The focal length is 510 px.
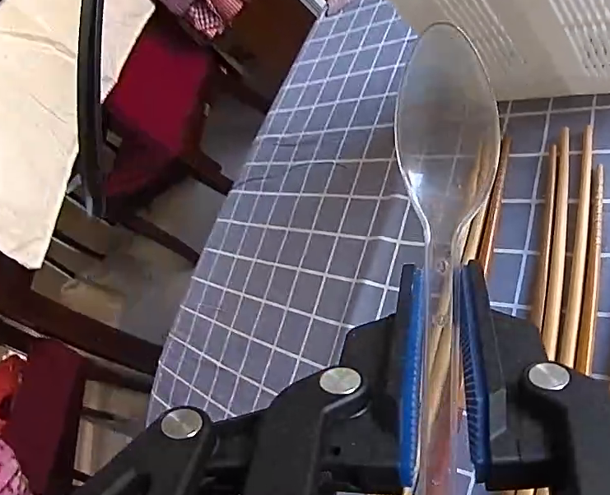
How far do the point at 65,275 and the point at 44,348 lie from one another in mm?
1599

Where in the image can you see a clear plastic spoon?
(444, 120)

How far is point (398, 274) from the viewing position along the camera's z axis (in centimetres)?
27.7

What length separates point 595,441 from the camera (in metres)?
0.06

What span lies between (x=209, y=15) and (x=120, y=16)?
296mm

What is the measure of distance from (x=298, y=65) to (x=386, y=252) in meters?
0.25

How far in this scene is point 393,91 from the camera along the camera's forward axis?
0.34 metres

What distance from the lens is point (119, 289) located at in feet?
7.59

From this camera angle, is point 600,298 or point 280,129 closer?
point 600,298

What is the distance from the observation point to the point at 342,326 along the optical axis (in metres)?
0.29

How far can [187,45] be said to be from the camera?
143.2 cm

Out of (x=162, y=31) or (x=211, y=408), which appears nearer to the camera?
(x=211, y=408)

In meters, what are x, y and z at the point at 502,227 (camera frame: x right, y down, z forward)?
(0.098, -0.009, 0.240)

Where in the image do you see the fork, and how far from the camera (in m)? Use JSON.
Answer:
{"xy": [91, 46], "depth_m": 0.143}

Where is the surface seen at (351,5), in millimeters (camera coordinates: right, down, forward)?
(37, -228, 443)

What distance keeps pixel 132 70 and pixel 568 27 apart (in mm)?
1266

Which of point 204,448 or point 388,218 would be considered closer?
point 204,448

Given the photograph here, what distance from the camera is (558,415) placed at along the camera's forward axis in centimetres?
7.0

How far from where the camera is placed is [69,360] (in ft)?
4.45
